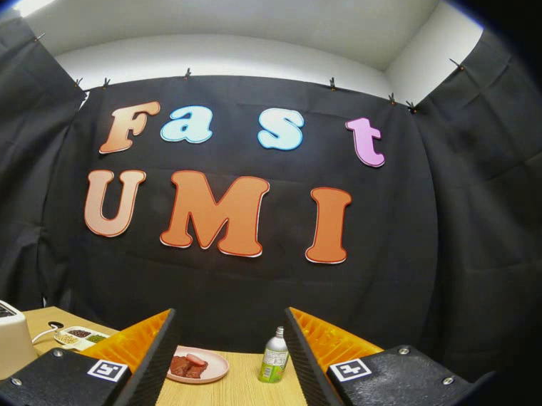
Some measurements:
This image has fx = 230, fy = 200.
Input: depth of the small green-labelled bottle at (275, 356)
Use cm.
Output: 41.5
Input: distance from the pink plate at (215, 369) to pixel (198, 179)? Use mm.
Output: 742
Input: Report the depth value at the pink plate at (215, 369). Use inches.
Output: 17.2
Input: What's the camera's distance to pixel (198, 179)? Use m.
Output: 0.858
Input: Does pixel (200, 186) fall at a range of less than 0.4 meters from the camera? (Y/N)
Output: N
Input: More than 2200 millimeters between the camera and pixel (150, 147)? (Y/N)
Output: N
